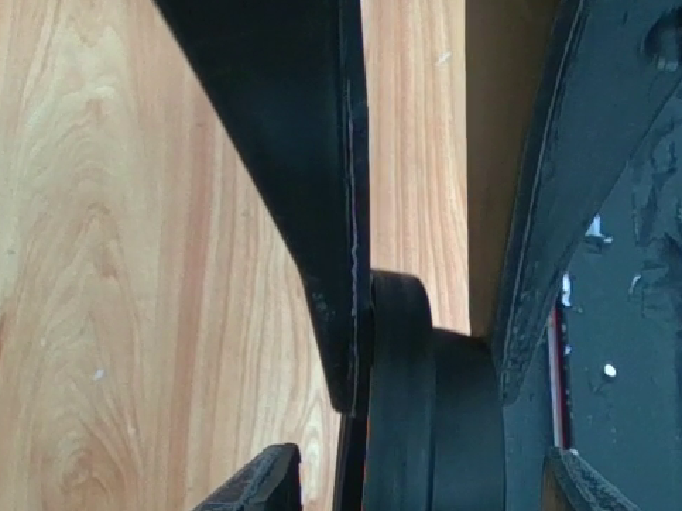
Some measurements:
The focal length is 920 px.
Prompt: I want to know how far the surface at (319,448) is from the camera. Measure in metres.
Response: It's 0.376 m away.

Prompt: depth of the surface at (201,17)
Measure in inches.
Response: Its depth is about 3.7 in.

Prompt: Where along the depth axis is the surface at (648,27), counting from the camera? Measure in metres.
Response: Around 0.100 m.

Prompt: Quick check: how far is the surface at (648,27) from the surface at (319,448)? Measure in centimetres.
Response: Around 29.8 cm, point to point.

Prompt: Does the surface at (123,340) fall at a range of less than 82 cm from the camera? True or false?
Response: true

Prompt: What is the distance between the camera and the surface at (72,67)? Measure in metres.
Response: The surface at (72,67) sits about 0.426 m away.

